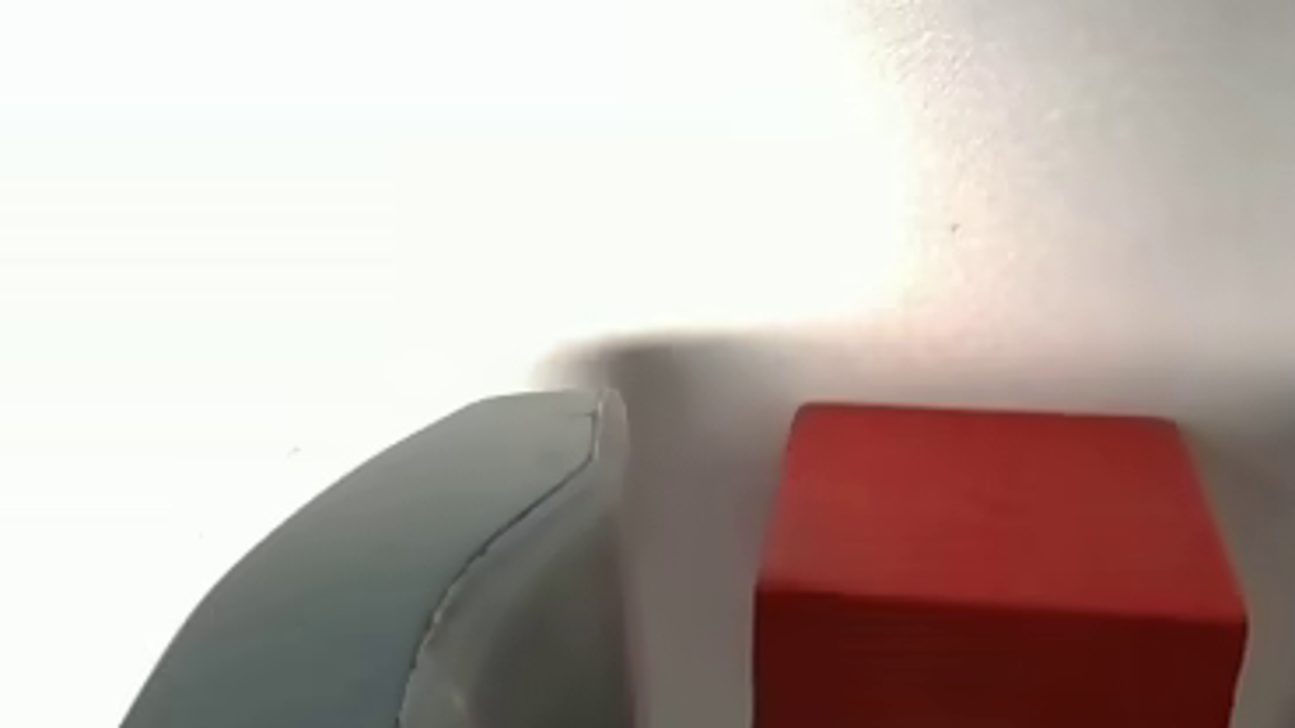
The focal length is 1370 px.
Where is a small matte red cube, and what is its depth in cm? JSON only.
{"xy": [995, 607], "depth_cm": 11.1}
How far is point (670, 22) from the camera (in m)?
0.14
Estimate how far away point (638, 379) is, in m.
0.15
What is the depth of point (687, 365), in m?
0.15
